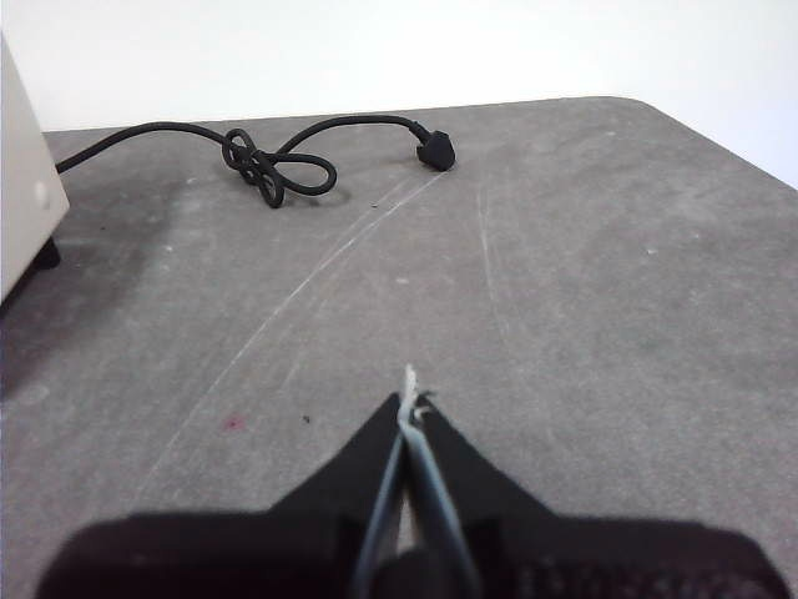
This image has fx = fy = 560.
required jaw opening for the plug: 0.034 m
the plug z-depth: 0.549 m
